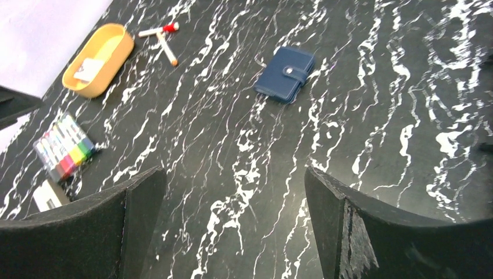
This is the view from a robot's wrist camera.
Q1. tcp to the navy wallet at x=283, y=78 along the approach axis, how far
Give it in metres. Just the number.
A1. 0.29

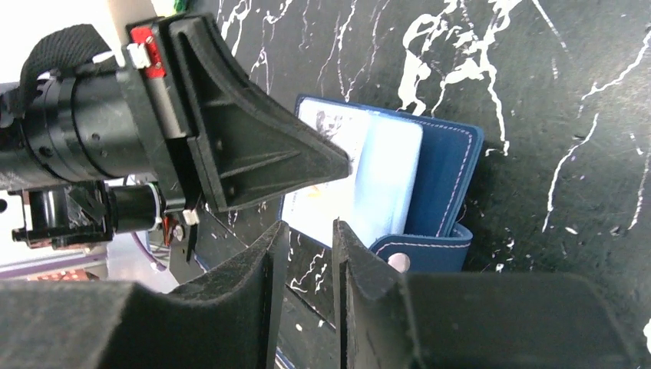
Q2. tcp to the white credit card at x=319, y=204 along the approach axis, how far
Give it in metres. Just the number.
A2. 0.06

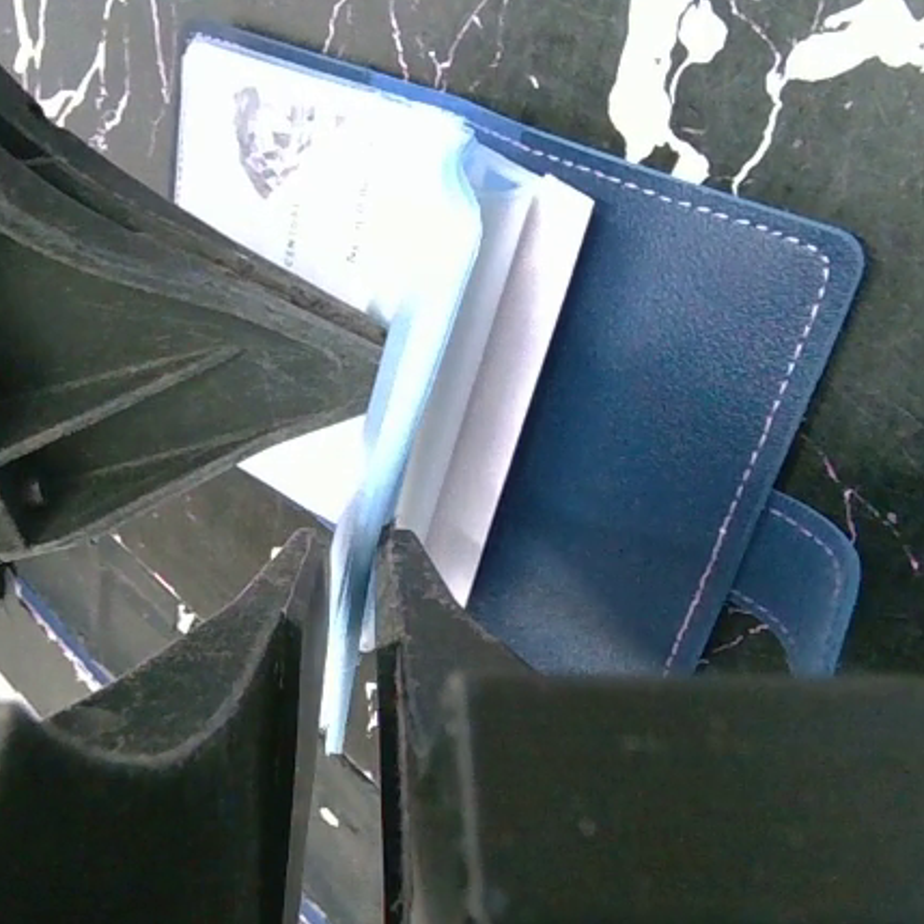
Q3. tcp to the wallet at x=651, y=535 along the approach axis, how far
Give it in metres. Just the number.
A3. 0.01

